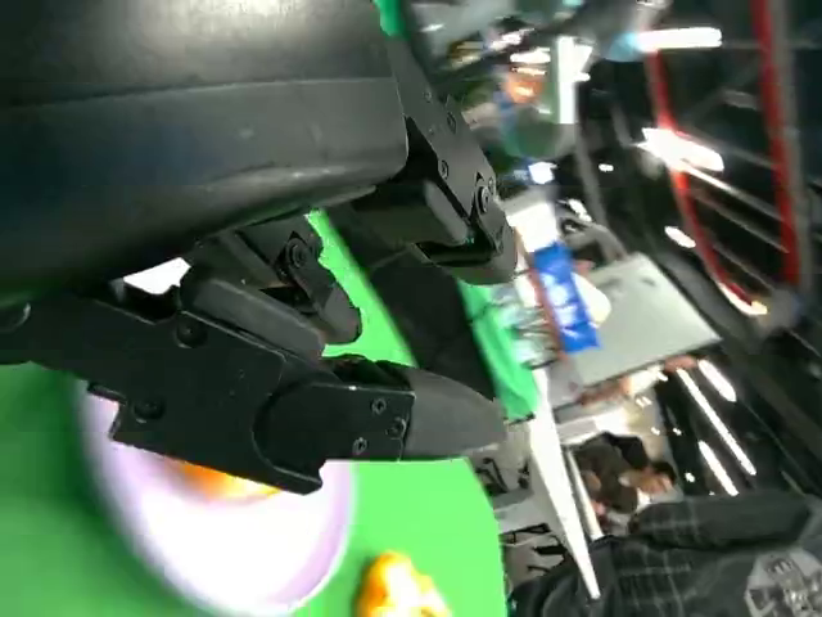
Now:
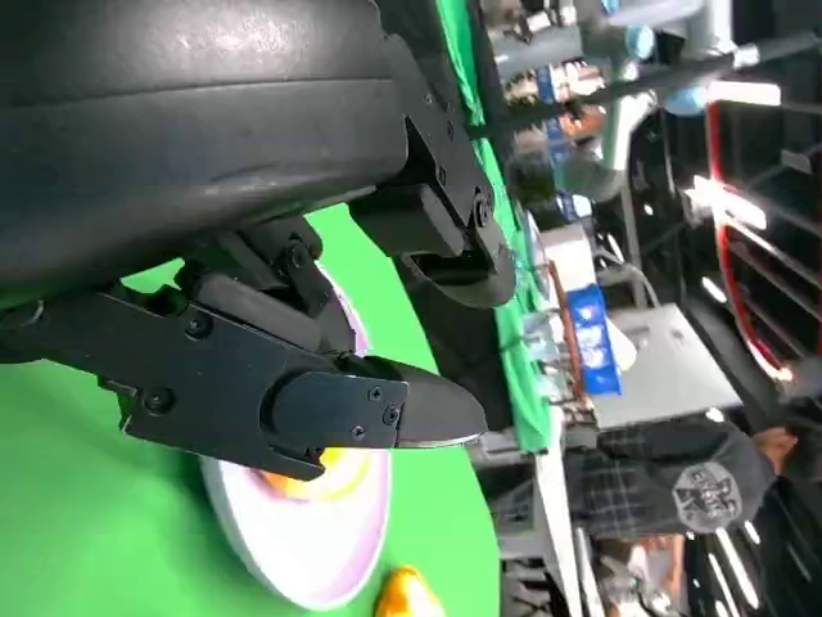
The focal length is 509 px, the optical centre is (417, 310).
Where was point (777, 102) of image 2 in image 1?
[717, 43]
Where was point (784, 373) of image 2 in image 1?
[757, 307]
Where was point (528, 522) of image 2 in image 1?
[528, 489]
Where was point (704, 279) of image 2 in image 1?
[668, 228]
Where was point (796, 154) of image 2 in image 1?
[741, 93]
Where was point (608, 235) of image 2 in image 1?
[570, 200]
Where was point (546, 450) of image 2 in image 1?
[533, 415]
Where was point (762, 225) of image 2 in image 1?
[718, 167]
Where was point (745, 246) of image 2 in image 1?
[704, 190]
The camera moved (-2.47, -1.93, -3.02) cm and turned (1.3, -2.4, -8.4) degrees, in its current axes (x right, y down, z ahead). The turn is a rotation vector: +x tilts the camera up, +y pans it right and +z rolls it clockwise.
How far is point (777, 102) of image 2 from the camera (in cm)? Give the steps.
Match in image 1: (717, 43)
Lens distortion: small
Corrected for the turn = (717, 43) rotated by (-1.3, 2.4, 8.4) degrees = (779, 99)
Parallax in y = 99 - 102 = -3 px, too small to triangulate
Estimated depth ≈ 462.7 cm
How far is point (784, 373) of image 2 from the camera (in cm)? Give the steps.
Match in image 1: (757, 307)
Lens distortion: small
Corrected for the turn = (757, 307) rotated by (-1.3, 2.4, 8.4) degrees = (785, 371)
Parallax in y = 371 - 373 = -2 px, too small to triangulate
Estimated depth ≈ 488.1 cm
